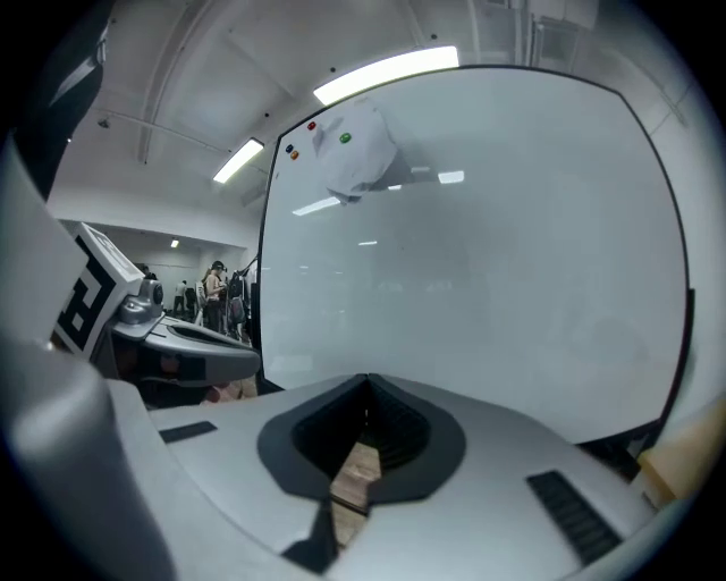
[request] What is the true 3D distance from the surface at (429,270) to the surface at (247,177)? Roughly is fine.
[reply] 343 centimeters.
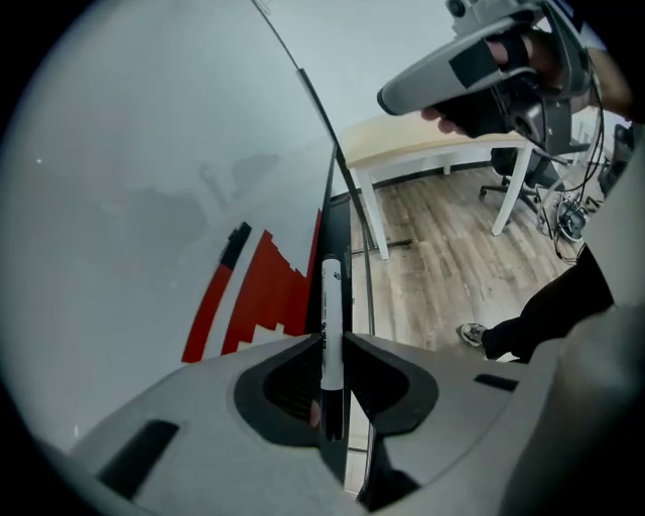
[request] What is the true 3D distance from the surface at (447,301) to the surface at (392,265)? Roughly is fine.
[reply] 45 centimeters.
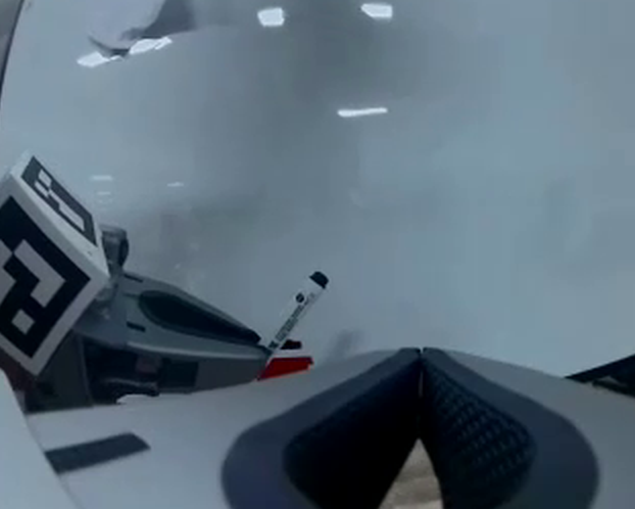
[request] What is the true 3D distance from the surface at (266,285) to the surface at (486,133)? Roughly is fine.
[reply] 31 centimeters.
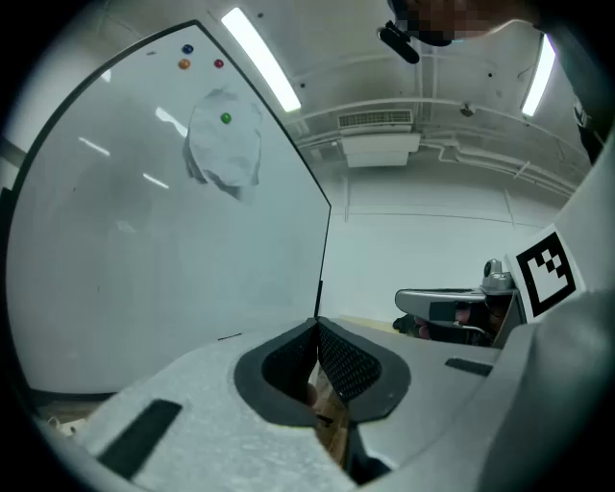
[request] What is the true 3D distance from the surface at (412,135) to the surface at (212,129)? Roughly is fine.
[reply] 205 centimeters.
